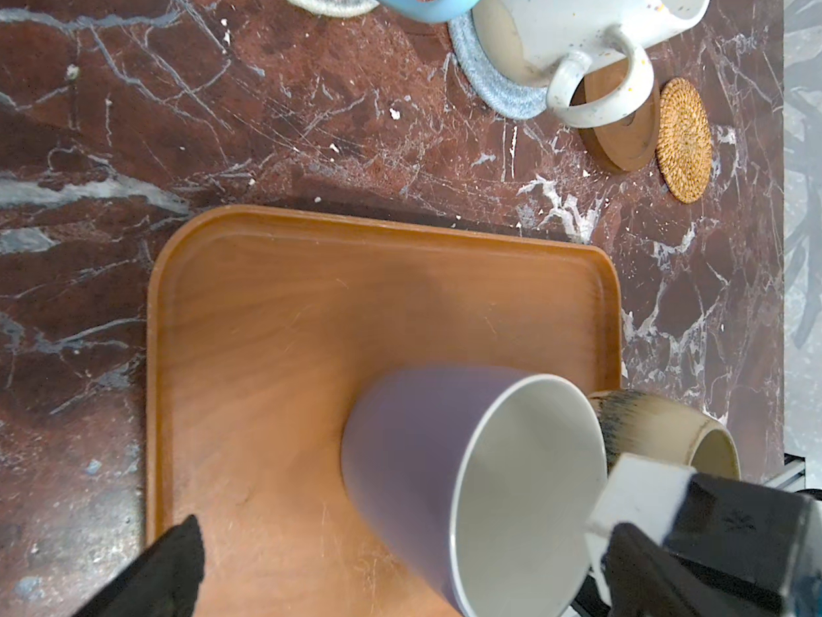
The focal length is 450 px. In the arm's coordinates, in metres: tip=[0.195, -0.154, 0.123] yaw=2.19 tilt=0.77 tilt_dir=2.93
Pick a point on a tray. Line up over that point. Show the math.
Tray: pixel (265, 326)
Where the gripper would land: (240, 434)
Offset right in the image ≈ 0.010 m
Offset up in the image ≈ 0.042 m
Image right, in the arm's axes = (cos(yaw), sin(yaw)) = (cos(2.19), sin(2.19)) = (-0.580, 0.814)
Image up, in the arm's axes = (-sin(yaw), cos(yaw)) = (-0.814, -0.580)
Move = offset right * image right + offset up * image up = 0.010 * (-0.580, 0.814) + 0.042 * (-0.814, -0.580) = (-0.040, -0.016) m
New position = tip + move = (0.195, -0.154) + (-0.040, -0.016) = (0.155, -0.170) m
Length of the move = sqrt((-0.040)^2 + (-0.016)^2) = 0.043 m
Lined up before the move (within 0.02 m)? 0.043 >= 0.02, so no
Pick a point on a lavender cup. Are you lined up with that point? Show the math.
Lavender cup: pixel (409, 471)
Where the gripper would land: (240, 434)
Offset right in the image ≈ 0.044 m
Offset up in the image ≈ -0.008 m
Image right, in the arm's axes = (cos(yaw), sin(yaw)) = (cos(2.19), sin(2.19)) = (-0.580, 0.814)
Image up, in the arm's axes = (-sin(yaw), cos(yaw)) = (-0.814, -0.580)
Move = offset right * image right + offset up * image up = 0.044 * (-0.580, 0.814) + (-0.008) * (-0.814, -0.580) = (-0.019, 0.040) m
New position = tip + move = (0.195, -0.154) + (-0.019, 0.040) = (0.176, -0.114) m
Length of the move = sqrt((-0.019)^2 + 0.040^2) = 0.044 m
Lined up (within 0.02 m)? 0.044 >= 0.02, so no
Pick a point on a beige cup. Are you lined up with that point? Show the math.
Beige cup: pixel (656, 427)
Where the gripper would land: (240, 434)
Offset right in the image ≈ 0.196 m
Offset up in the image ≈ -0.012 m
Image right, in the arm's axes = (cos(yaw), sin(yaw)) = (cos(2.19), sin(2.19)) = (-0.580, 0.814)
Image up, in the arm's axes = (-sin(yaw), cos(yaw)) = (-0.814, -0.580)
Move = offset right * image right + offset up * image up = 0.196 * (-0.580, 0.814) + (-0.012) * (-0.814, -0.580) = (-0.104, 0.167) m
New position = tip + move = (0.195, -0.154) + (-0.104, 0.167) = (0.091, 0.013) m
Length of the move = sqrt((-0.104)^2 + 0.167^2) = 0.197 m
Lined up (within 0.02 m)? 0.197 >= 0.02, so no
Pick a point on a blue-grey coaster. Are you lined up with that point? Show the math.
Blue-grey coaster: pixel (491, 90)
Where the gripper would land: (240, 434)
Offset right in the image ≈ 0.145 m
Offset up in the image ≈ 0.171 m
Image right, in the arm's axes = (cos(yaw), sin(yaw)) = (cos(2.19), sin(2.19)) = (-0.580, 0.814)
Image up, in the arm's axes = (-sin(yaw), cos(yaw)) = (-0.814, -0.580)
Move = offset right * image right + offset up * image up = 0.145 * (-0.580, 0.814) + 0.171 * (-0.814, -0.580) = (-0.223, 0.019) m
New position = tip + move = (0.195, -0.154) + (-0.223, 0.019) = (-0.028, -0.135) m
Length of the move = sqrt((-0.223)^2 + 0.019^2) = 0.224 m
Lined up (within 0.02 m)? 0.224 >= 0.02, so no
